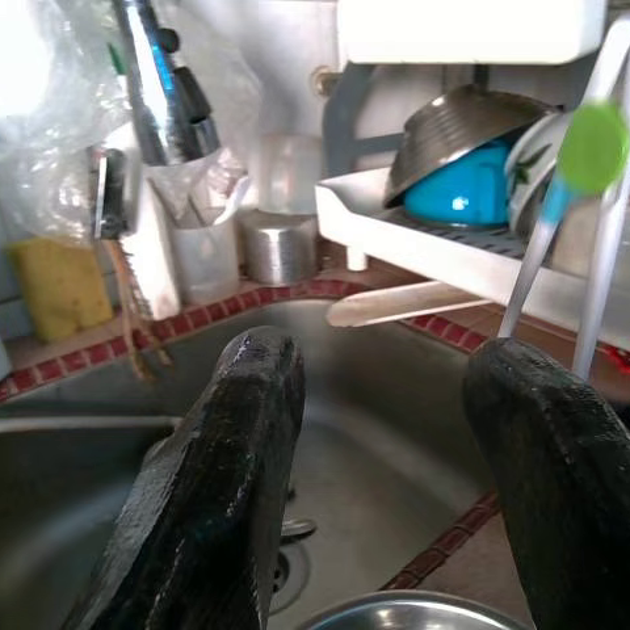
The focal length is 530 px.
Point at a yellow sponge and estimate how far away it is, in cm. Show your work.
Pixel: (61, 281)
Opposite edges: (46, 238), (78, 330)
Span in the image = sqrt((78 - 46)^2 + (330 - 238)^2) = 97 px
Real span ≈ 8.9 cm
Distance from the camera = focal length * real span / span in the image = 530 * 8.9 / 97 = 48.6 cm
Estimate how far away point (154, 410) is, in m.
0.51
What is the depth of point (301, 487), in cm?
52.9
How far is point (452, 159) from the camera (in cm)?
52.1
